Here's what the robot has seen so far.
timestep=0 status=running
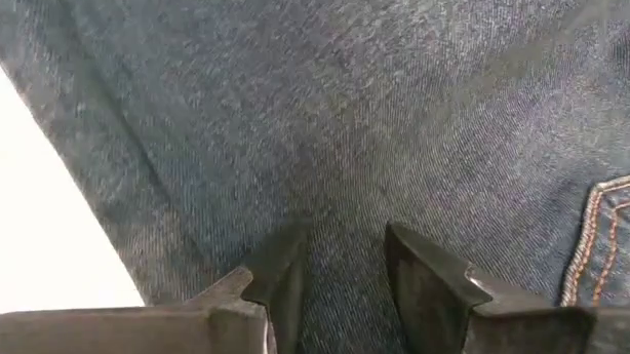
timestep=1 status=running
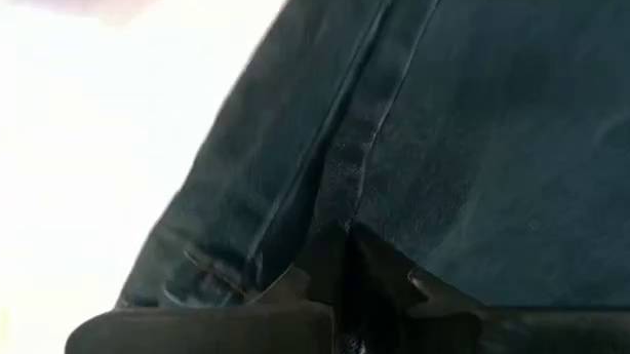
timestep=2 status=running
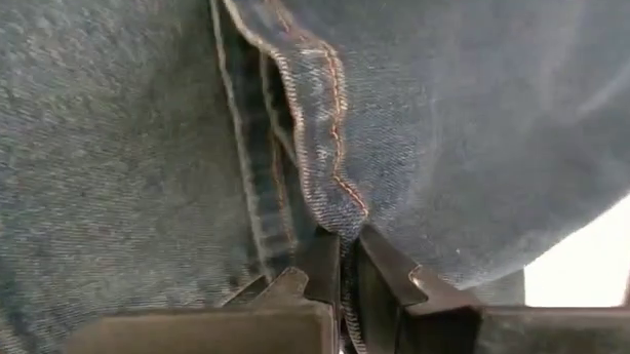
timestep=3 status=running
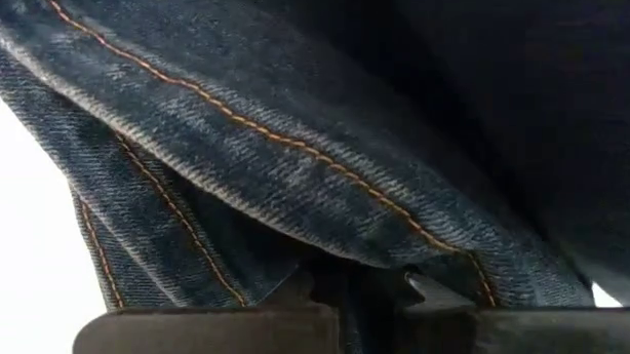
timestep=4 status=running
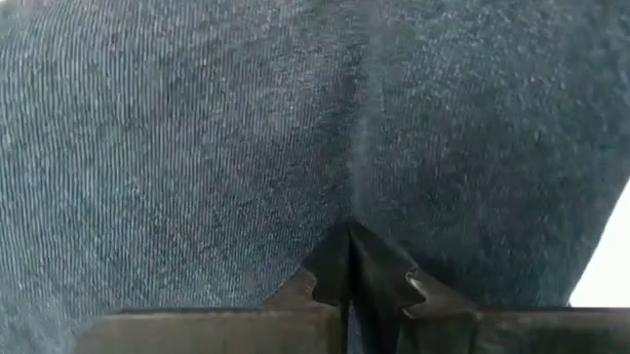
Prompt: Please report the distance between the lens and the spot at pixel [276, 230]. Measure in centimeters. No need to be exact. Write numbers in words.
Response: Ten centimetres.

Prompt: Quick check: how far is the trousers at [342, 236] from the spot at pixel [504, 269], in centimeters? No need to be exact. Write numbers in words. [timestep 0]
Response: Six centimetres.

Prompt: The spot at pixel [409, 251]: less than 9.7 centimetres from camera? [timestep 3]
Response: Yes.

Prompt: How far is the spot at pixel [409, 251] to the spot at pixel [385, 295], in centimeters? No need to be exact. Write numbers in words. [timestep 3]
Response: One centimetre.

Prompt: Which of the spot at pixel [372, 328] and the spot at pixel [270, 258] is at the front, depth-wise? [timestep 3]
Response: The spot at pixel [372, 328].

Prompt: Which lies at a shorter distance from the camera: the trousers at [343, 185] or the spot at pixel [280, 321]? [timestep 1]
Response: The spot at pixel [280, 321].

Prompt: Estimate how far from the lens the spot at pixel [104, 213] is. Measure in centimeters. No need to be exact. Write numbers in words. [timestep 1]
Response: Eighteen centimetres.

